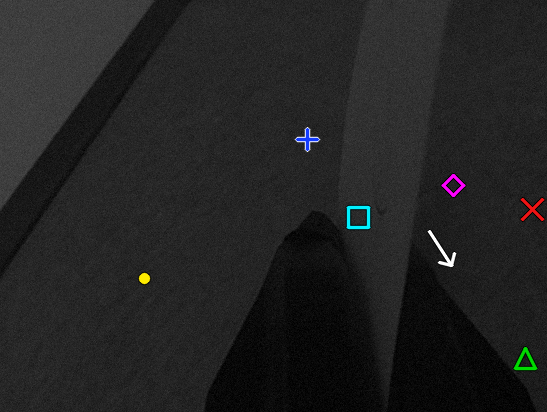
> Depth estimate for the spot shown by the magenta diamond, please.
0.170 meters from the camera.
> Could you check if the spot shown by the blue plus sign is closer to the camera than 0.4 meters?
Yes
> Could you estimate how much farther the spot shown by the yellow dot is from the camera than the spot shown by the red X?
Looks like 0.032 meters.
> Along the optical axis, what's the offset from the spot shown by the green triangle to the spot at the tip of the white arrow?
Estimated 0.021 meters.
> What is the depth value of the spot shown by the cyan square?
0.092 meters, roughly.
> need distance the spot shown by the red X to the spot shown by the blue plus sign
About 0.071 meters apart.
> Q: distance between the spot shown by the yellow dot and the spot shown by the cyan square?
~0.110 meters
